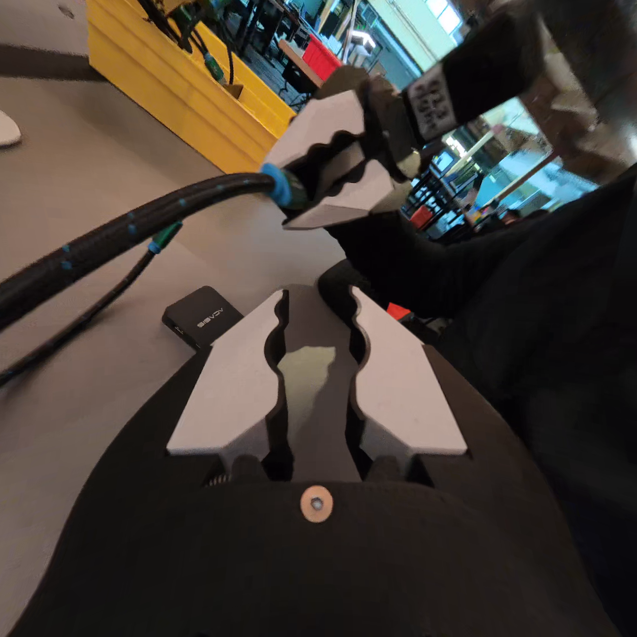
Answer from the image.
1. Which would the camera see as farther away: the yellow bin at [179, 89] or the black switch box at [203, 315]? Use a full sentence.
Given the yellow bin at [179, 89] and the black switch box at [203, 315], the farther one from the lens is the yellow bin.
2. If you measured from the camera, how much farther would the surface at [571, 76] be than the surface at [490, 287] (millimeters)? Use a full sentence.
Relative to the surface at [490, 287], the surface at [571, 76] is further back by 3764 millimeters.
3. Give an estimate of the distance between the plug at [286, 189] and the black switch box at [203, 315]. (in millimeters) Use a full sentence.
The actual distance between the plug at [286, 189] and the black switch box at [203, 315] is close to 178 millimeters.
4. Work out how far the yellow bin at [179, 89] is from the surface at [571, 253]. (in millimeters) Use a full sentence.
The vector from the yellow bin at [179, 89] to the surface at [571, 253] has a length of 528 millimeters.
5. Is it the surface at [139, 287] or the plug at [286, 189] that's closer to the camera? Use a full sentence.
Checking the surface at [139, 287] against the plug at [286, 189], the one with less depth is the plug at [286, 189].
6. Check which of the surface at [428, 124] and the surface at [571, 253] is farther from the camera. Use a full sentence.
Comparing how far the surface at [428, 124] and the surface at [571, 253] are from the camera, the farther is the surface at [571, 253].
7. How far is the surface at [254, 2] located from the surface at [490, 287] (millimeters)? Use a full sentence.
A string stretched from the surface at [254, 2] to the surface at [490, 287] would measure 4999 millimeters.
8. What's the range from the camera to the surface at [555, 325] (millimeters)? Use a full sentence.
From where the picture was taken, the surface at [555, 325] is about 253 millimeters away.
